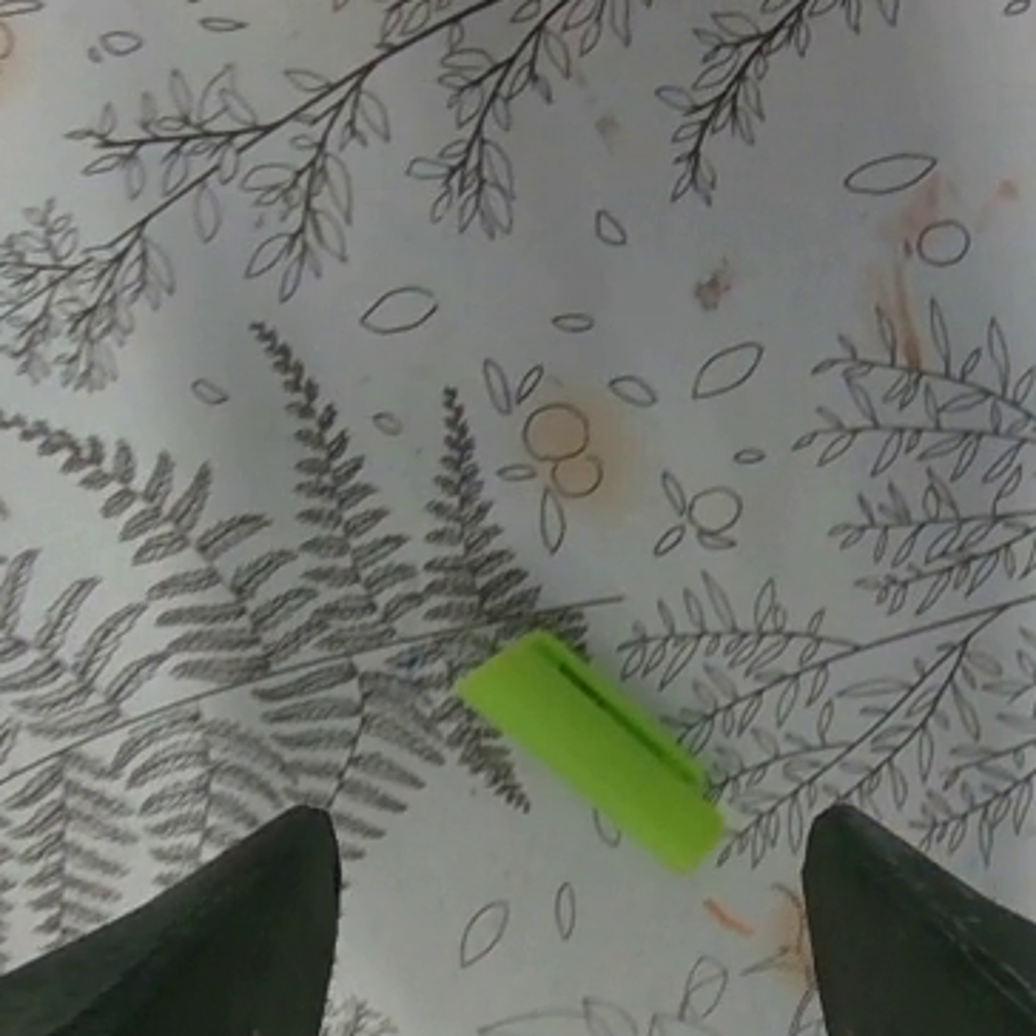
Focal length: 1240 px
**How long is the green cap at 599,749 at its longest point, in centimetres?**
4.1

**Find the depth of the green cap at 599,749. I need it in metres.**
0.170

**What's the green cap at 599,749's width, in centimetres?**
1.5

